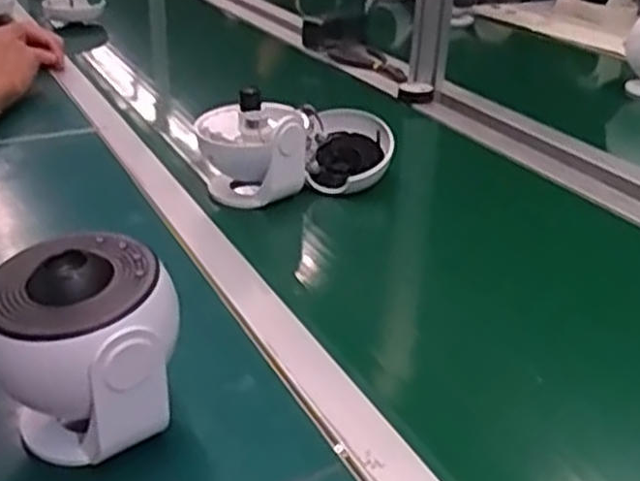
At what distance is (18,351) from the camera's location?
421mm

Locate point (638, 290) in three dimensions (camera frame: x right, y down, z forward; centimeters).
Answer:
(53.2, 8.3, 129.5)

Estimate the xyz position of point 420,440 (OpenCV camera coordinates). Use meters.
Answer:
(0.191, 0.379, 1.469)

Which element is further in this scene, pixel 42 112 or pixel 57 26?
pixel 57 26

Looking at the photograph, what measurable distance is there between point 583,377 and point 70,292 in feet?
3.650

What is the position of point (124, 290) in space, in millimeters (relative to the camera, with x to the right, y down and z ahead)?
(-114, 29, 451)

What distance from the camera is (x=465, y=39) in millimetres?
1655

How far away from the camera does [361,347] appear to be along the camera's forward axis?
4.775ft

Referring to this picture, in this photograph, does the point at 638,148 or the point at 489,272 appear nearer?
the point at 638,148

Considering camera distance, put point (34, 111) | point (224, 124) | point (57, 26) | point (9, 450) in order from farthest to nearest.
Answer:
point (57, 26), point (34, 111), point (224, 124), point (9, 450)

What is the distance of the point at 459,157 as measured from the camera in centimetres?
122.3

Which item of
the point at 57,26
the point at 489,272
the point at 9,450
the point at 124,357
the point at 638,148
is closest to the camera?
the point at 124,357

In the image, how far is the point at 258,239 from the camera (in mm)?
846

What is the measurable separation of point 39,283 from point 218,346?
0.532 ft

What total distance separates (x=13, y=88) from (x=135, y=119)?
0.164 m

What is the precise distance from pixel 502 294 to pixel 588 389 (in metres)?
0.221

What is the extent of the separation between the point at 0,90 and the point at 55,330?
0.703 meters

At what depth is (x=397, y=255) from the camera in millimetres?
1368

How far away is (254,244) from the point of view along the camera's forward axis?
2.786ft

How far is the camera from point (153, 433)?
483 mm

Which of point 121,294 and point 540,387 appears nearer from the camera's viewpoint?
point 121,294

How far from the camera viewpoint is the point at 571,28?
167.9 centimetres

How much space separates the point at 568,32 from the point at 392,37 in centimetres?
43.6
